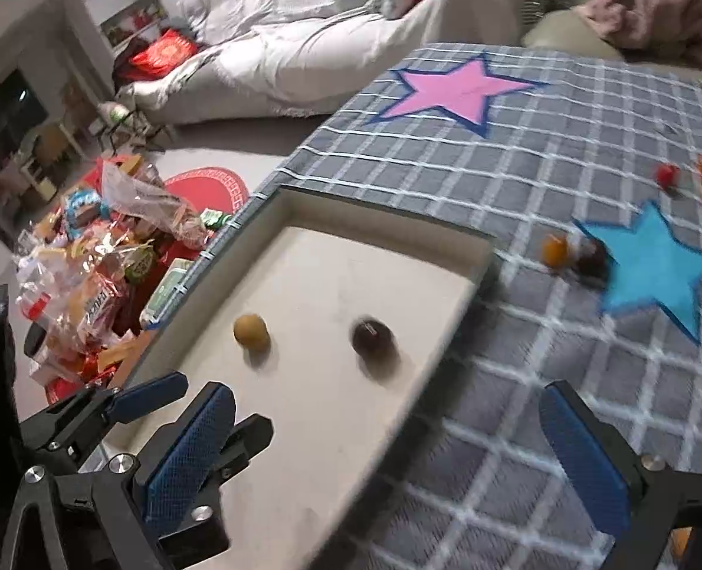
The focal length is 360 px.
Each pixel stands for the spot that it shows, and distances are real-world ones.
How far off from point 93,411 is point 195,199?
79.1cm

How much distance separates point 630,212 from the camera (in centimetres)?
22.4

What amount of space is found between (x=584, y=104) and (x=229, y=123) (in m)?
2.148

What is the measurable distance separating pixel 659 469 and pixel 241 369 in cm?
26.0

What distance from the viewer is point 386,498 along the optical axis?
18.0 centimetres

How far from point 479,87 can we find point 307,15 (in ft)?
5.070

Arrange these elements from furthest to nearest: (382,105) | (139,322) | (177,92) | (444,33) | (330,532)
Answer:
(177,92)
(444,33)
(139,322)
(382,105)
(330,532)

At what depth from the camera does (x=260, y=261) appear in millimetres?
324

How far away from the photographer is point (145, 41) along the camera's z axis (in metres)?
1.837

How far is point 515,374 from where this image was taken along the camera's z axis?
19.4cm

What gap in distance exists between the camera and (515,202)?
0.269m

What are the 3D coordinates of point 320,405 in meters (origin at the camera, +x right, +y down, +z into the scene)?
(-0.021, 0.077, 0.225)

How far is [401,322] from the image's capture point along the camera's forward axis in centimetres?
24.1

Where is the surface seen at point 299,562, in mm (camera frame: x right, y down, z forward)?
(-35, 165, 169)

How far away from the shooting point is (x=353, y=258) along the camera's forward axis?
0.287m

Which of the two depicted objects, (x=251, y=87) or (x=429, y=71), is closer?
(x=429, y=71)

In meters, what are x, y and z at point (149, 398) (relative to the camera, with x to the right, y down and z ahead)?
(-0.125, 0.069, 0.191)

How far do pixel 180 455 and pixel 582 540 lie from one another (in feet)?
0.637

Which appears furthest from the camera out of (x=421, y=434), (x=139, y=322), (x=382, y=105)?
(x=139, y=322)

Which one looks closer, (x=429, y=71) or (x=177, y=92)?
(x=429, y=71)

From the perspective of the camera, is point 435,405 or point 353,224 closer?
point 435,405

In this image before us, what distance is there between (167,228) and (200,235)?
0.078 meters

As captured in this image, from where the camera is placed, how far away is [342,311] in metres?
0.261
